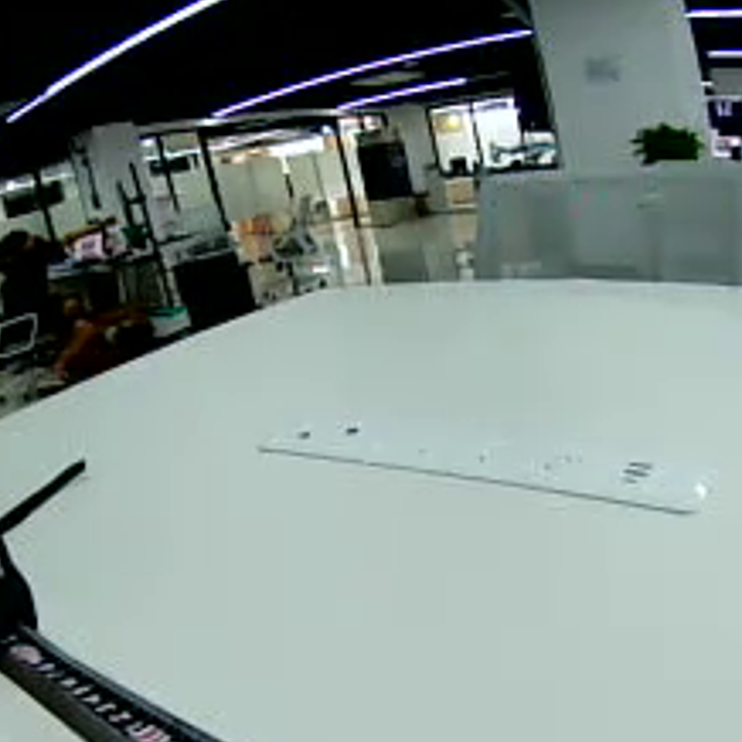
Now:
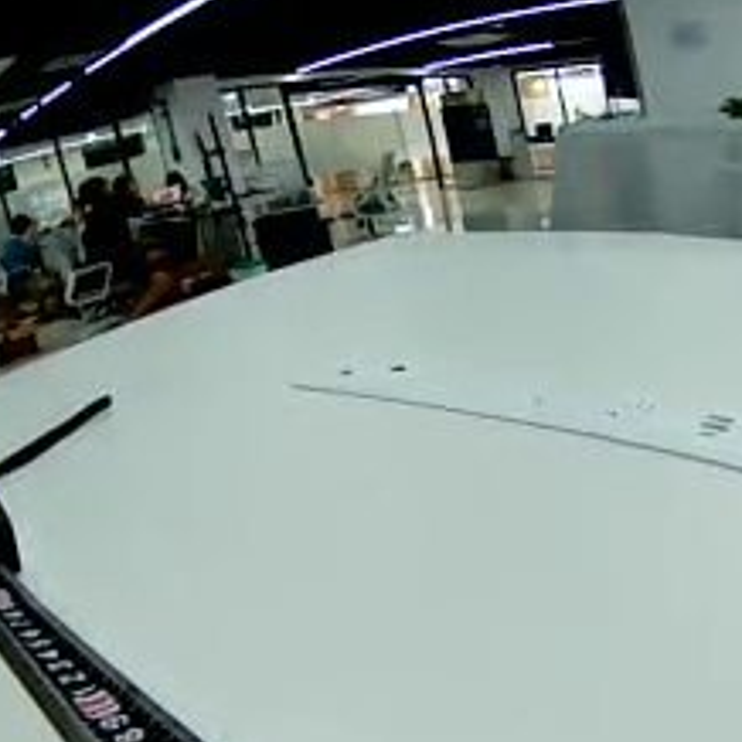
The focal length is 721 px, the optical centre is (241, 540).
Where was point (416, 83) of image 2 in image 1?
[332, 123]
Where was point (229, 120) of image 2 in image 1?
[147, 166]
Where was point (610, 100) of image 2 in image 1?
[524, 133]
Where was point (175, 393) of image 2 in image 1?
[142, 455]
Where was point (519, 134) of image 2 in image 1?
[433, 170]
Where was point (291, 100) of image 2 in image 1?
[208, 144]
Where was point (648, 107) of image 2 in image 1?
[561, 140]
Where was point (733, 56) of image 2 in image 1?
[646, 86]
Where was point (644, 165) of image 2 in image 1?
[566, 211]
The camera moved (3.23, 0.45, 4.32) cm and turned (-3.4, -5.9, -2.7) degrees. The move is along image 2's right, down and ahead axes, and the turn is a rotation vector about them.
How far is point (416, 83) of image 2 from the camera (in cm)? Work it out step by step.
Match in image 1: (332, 123)
Lens distortion: too large to triangulate
Depth by eye ≈ 500.0 cm
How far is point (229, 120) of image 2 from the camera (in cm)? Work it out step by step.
Match in image 1: (147, 166)
Lens distortion: too large to triangulate
Depth by eye ≈ 527.7 cm
